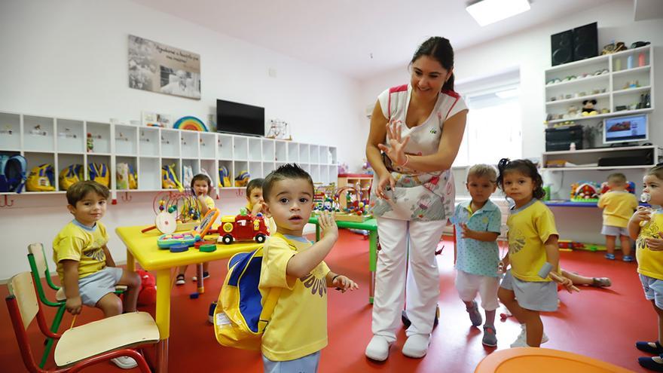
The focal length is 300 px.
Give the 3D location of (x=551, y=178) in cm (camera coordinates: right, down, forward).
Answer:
(347, -13, 479)

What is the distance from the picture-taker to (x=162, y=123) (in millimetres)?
4223

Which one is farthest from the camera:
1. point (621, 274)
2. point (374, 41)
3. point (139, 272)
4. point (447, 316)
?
point (374, 41)

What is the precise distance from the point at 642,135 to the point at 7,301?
5969 mm

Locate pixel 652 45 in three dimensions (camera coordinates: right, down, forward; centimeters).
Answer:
(425, -186, 402)

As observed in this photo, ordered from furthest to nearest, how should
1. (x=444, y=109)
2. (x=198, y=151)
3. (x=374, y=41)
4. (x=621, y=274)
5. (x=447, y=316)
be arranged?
(x=374, y=41) > (x=198, y=151) > (x=621, y=274) > (x=447, y=316) > (x=444, y=109)

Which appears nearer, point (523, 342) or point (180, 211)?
point (523, 342)

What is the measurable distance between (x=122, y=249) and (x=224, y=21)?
354cm

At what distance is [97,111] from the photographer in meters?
3.73

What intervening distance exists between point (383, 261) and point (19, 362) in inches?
81.8

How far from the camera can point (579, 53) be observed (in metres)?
4.38

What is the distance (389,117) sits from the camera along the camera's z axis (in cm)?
162

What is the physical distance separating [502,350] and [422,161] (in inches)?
34.6

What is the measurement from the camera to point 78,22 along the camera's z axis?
11.8 feet

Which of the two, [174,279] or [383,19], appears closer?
[174,279]

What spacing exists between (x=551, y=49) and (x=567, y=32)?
0.27m

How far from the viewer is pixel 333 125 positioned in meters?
6.82

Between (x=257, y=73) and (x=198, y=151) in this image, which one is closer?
(x=198, y=151)

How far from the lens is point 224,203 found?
498 centimetres

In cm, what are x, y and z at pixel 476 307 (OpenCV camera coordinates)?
(92, 77, 193)

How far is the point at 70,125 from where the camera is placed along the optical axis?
356 cm

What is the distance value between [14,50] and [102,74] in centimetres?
75

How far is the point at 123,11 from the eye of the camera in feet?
12.8
